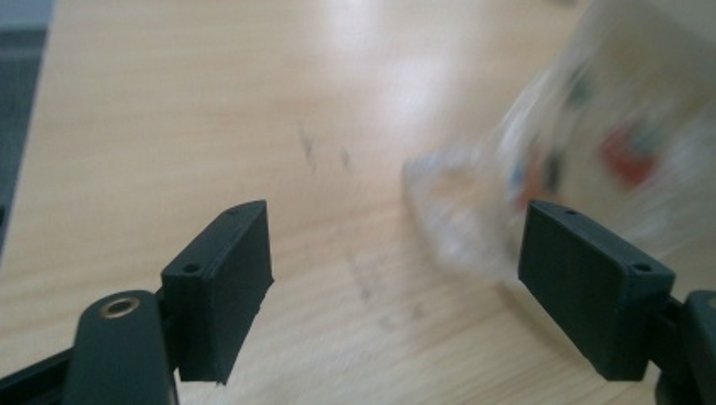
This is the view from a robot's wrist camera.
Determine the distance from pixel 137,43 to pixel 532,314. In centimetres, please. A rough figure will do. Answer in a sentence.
Pixel 532,314 lies at a distance from pixel 137,43 of about 33 centimetres.
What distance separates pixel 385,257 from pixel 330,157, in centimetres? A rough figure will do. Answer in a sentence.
A string stretched from pixel 385,257 to pixel 330,157 would measure 8 centimetres.
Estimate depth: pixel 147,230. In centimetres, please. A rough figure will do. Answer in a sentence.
The z-distance from the camera to pixel 147,230 is 18 centimetres.
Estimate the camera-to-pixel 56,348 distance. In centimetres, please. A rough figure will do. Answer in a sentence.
The z-distance from the camera to pixel 56,348 is 14 centimetres.
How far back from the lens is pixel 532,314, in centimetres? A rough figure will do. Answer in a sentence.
The camera is separated from pixel 532,314 by 18 centimetres.
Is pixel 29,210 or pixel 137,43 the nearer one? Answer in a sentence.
Comparing pixel 29,210 with pixel 137,43, the nearer to the camera is pixel 29,210.
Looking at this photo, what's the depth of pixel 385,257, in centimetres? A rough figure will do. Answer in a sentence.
The range from the camera to pixel 385,257 is 19 centimetres.
